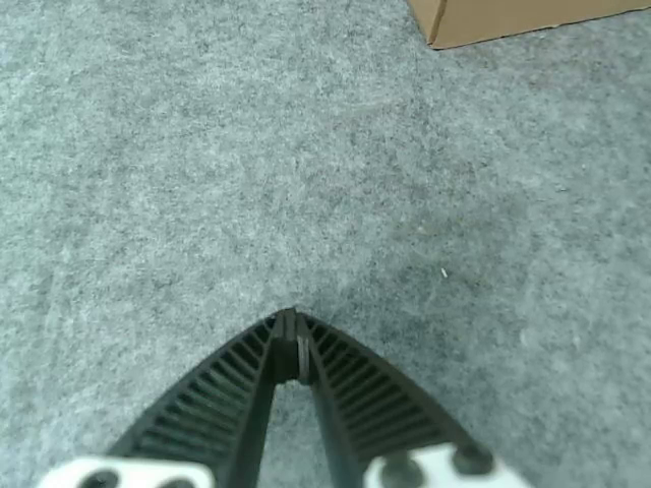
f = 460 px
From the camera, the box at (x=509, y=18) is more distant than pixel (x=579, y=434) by 59 millimeters.
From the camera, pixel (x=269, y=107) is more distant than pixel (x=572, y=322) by 32 millimeters.
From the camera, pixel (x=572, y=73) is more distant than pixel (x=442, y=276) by 41 millimeters.
